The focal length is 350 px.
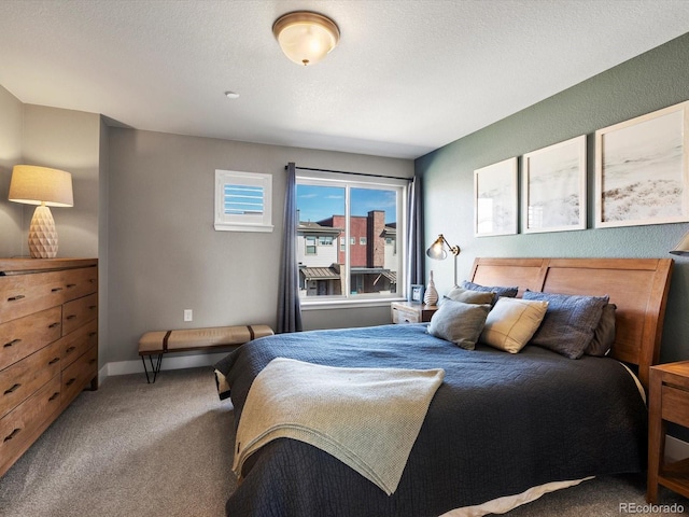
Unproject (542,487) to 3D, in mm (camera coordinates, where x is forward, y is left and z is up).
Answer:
(1639, -932, -1079)

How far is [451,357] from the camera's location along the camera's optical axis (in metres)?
2.12

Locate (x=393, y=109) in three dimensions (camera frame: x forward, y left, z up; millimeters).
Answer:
(3051, -430, 1310)

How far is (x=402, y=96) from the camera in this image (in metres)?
2.80

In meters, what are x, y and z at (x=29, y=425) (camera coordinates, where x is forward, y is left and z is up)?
(1.99, 1.80, -0.96)

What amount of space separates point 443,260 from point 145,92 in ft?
10.9

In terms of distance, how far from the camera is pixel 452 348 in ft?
7.56

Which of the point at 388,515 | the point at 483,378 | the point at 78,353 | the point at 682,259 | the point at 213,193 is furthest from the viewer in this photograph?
the point at 213,193

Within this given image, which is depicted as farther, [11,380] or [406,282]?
[406,282]

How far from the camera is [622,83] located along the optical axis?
232cm

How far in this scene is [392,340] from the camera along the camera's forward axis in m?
2.46

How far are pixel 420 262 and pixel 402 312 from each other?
2.89 feet

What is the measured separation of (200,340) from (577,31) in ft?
12.0

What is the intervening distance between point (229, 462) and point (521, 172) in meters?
3.17

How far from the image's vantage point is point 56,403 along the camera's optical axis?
2.34m

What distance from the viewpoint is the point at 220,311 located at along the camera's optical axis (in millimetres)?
3807

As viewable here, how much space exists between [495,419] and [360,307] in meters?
2.92

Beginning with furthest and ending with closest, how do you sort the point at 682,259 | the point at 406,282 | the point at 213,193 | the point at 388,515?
the point at 406,282 > the point at 213,193 > the point at 682,259 > the point at 388,515

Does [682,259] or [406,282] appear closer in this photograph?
[682,259]

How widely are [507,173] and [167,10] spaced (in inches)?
112

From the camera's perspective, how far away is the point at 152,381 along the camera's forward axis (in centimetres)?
331

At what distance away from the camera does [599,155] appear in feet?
8.00

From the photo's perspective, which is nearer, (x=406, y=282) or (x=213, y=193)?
(x=213, y=193)
